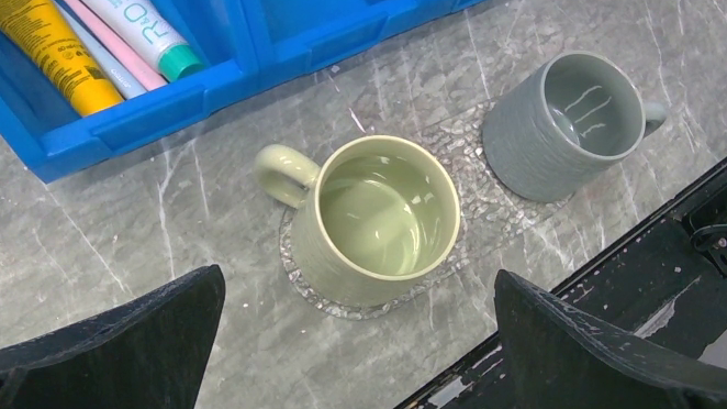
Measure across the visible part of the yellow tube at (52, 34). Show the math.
Physical size ≈ 3.7 cm
Endpoints: (29, 57), (67, 21)
Size in pixels = √((67 − 29)² + (57 − 21)²) = 52 px
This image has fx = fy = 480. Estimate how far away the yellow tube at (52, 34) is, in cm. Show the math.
Distance = focal length × physical size ÷ size in pixels = 480 × 3.7 ÷ 52 = 34.2 cm
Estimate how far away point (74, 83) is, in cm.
31.1
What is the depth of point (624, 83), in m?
0.368
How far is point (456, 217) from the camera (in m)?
0.290
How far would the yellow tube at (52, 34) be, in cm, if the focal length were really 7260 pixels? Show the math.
Distance = focal length × physical size ÷ size in pixels = 7260 × 3.7 ÷ 52 = 516.6 cm
